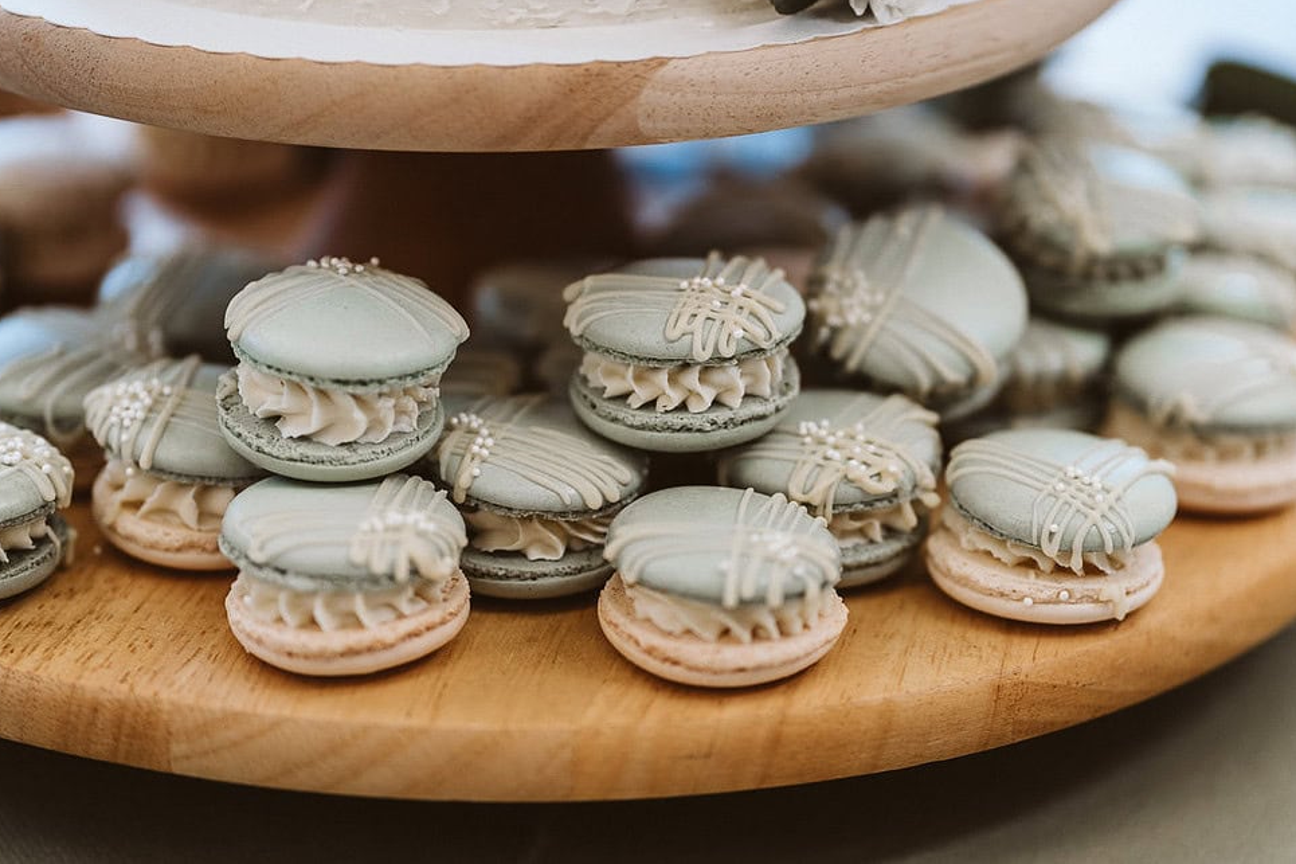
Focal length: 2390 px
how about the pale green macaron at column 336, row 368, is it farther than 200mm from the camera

yep

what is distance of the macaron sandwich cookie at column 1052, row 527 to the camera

461mm

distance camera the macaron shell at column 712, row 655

439mm

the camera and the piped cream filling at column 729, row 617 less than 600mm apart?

yep

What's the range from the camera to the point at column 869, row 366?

505mm

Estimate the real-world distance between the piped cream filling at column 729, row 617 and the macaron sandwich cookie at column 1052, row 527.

69mm

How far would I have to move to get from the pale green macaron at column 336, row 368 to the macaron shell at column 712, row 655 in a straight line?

87mm

